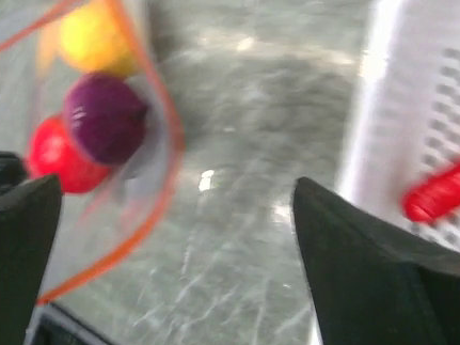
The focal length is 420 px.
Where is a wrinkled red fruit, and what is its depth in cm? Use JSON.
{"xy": [53, 153], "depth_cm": 37.2}
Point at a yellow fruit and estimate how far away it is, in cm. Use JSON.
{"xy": [91, 40], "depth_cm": 35.4}
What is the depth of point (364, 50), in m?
0.304
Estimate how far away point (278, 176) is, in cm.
34.1
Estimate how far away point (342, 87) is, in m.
0.313
